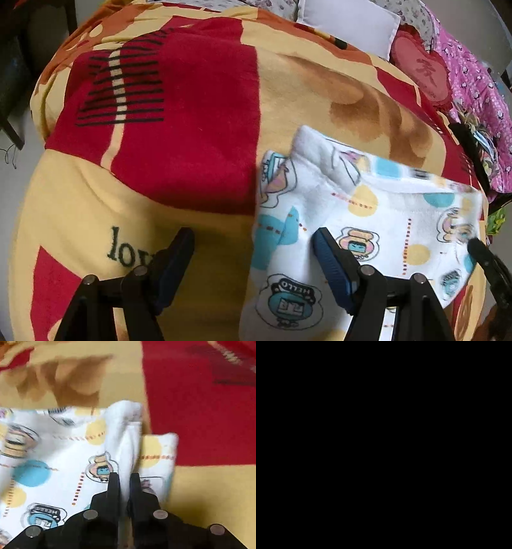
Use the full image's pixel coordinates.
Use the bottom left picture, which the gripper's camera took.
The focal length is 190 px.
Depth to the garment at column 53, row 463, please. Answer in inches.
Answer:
6.3 in
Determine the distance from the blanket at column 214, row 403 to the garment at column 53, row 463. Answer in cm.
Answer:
16.0 cm
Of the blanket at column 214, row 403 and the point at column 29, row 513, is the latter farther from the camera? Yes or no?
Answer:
no
